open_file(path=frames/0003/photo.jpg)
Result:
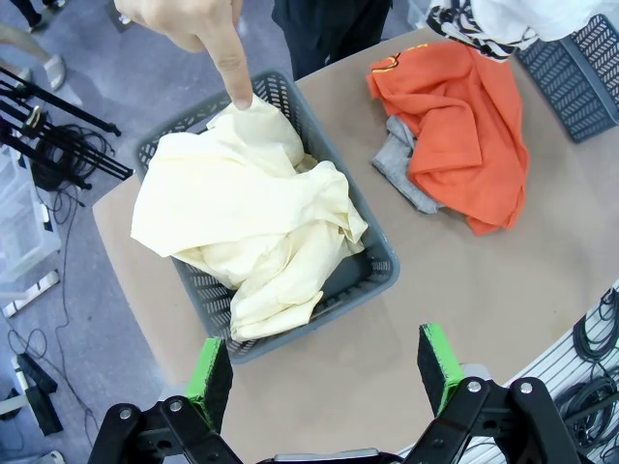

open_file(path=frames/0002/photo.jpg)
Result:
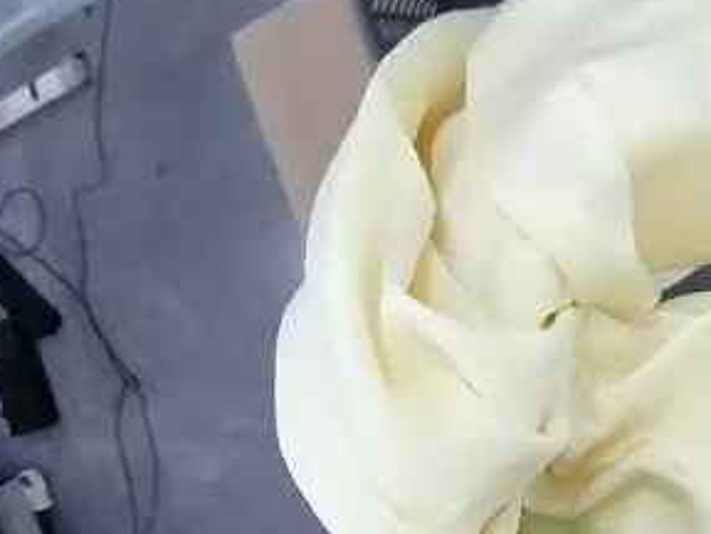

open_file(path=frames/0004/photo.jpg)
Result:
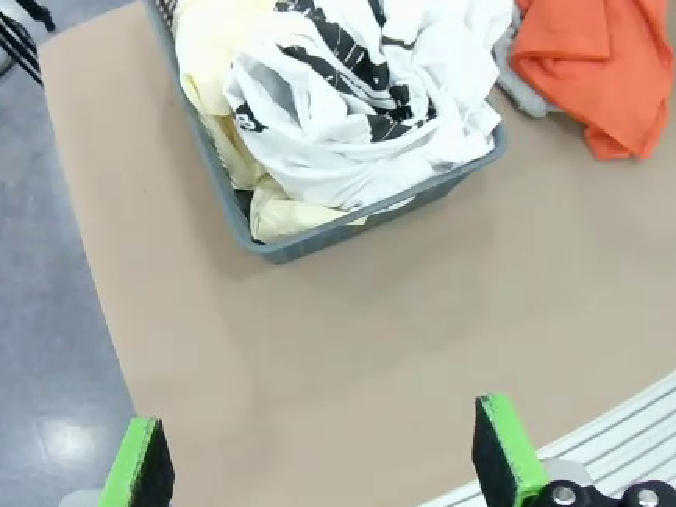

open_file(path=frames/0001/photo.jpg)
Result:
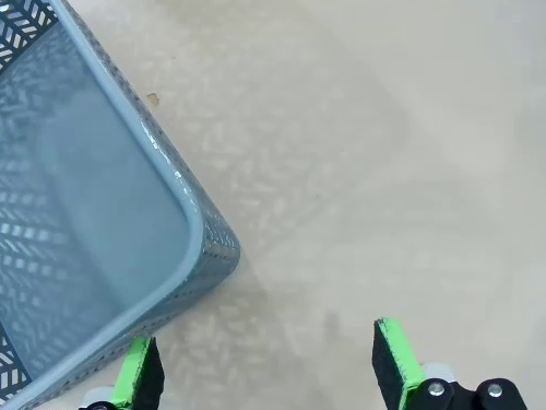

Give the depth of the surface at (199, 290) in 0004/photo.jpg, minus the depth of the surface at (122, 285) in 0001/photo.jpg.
26.2 centimeters

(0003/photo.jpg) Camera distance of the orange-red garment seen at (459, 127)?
roughly 44.3 centimeters

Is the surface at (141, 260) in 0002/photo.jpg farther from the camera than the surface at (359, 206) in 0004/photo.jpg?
yes

